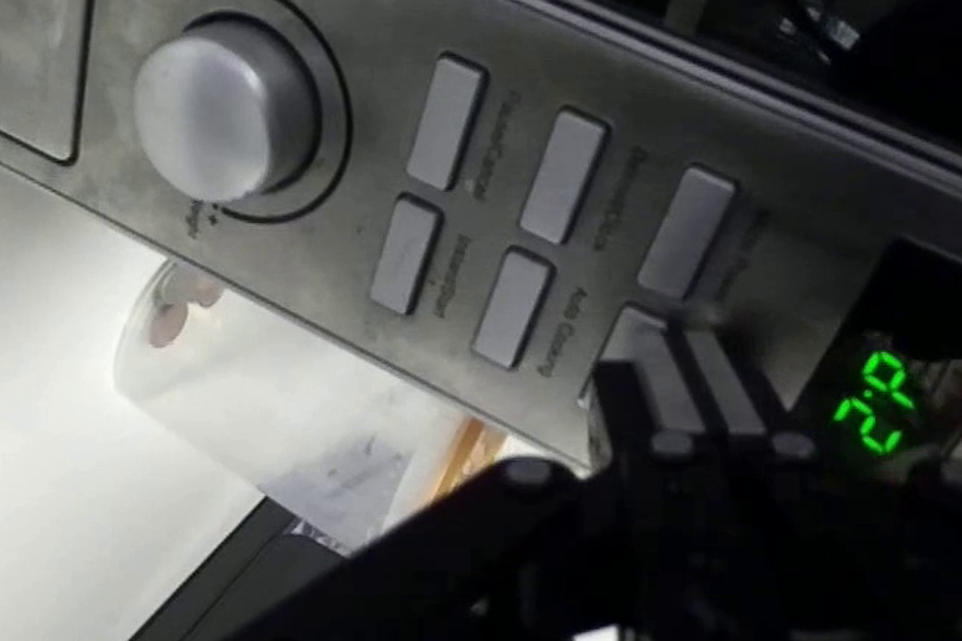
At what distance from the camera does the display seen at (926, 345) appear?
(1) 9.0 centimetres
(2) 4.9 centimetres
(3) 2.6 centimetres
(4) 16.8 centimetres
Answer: (4) 16.8 centimetres
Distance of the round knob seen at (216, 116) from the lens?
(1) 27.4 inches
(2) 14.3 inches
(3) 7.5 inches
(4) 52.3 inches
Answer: (3) 7.5 inches
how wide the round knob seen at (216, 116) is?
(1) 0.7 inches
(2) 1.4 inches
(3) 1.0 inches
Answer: (2) 1.4 inches
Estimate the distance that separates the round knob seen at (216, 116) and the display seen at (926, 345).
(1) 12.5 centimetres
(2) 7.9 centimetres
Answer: (1) 12.5 centimetres
